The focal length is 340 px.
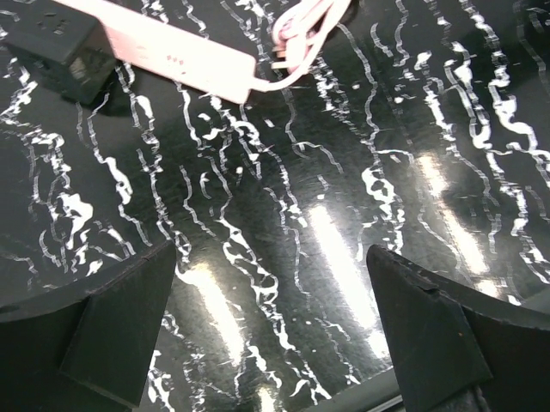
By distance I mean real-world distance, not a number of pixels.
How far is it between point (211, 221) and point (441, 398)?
0.952 feet

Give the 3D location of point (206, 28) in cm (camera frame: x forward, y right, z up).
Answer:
(35.9, -7.5, 19.5)

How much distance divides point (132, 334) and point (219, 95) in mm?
290

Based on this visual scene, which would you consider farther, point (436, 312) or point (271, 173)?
point (271, 173)

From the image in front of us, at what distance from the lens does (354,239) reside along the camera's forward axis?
356 mm

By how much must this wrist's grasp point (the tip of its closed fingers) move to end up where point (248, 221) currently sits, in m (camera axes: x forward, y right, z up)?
(0.203, -0.027, 0.006)

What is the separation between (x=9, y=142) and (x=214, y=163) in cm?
21.5

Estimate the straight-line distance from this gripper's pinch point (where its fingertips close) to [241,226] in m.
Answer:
0.21

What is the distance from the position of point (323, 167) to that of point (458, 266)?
18.0cm

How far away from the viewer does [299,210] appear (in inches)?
13.96

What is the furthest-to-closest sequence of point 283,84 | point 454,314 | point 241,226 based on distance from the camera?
point 241,226
point 283,84
point 454,314

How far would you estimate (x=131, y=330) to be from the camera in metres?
0.11

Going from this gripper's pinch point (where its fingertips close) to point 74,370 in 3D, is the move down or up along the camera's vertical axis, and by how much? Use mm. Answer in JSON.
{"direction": "down", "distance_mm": 18}

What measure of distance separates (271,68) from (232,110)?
63mm

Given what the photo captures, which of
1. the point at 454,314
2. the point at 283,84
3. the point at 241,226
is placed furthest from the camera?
the point at 241,226

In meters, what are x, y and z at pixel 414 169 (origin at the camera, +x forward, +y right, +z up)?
(0.360, 0.149, 0.043)

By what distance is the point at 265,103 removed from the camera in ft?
1.17

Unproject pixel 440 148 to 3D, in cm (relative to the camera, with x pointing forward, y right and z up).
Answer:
(36.2, 17.9, 6.7)

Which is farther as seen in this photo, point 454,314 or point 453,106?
point 453,106

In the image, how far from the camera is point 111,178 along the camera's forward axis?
349 millimetres

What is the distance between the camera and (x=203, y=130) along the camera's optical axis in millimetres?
354

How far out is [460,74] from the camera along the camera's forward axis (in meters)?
0.37

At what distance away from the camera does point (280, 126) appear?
0.36 meters

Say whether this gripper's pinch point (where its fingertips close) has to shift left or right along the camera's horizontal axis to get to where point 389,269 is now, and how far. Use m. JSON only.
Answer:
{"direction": "right", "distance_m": 0.043}

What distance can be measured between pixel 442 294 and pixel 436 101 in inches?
13.24

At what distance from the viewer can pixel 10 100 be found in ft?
1.15
